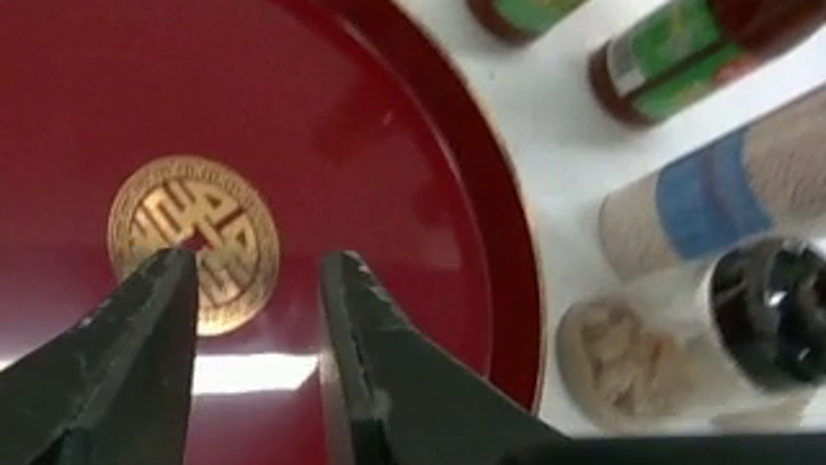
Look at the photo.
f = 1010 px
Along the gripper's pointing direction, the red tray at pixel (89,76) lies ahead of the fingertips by 195 mm.
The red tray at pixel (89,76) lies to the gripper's left.
